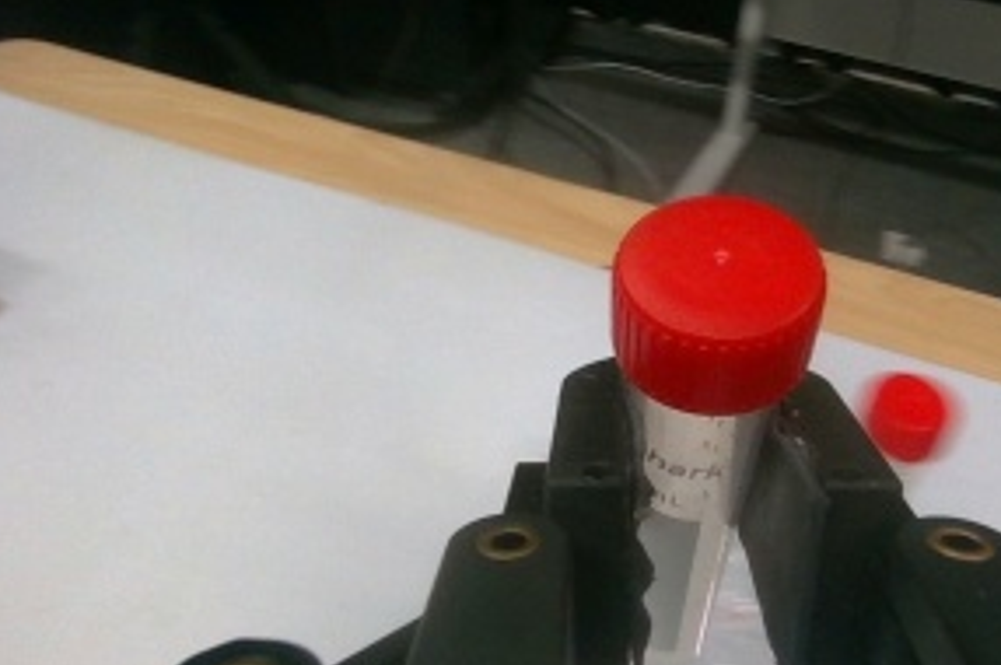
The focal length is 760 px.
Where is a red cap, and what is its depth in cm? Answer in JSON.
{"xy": [715, 278], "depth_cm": 6.0}
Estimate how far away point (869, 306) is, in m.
0.43
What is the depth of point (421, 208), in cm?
46.7
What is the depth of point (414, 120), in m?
1.66
